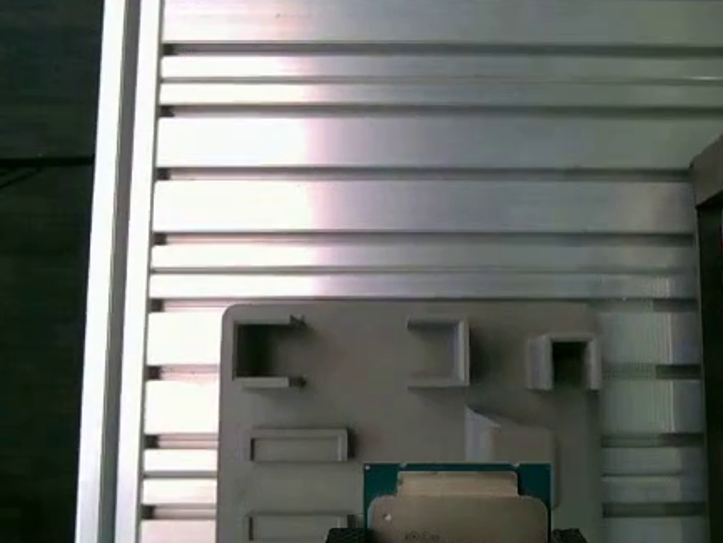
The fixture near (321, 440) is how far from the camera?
367 mm
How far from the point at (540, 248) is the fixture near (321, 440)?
170 mm
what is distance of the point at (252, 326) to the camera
378 mm
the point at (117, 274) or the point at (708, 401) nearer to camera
the point at (708, 401)
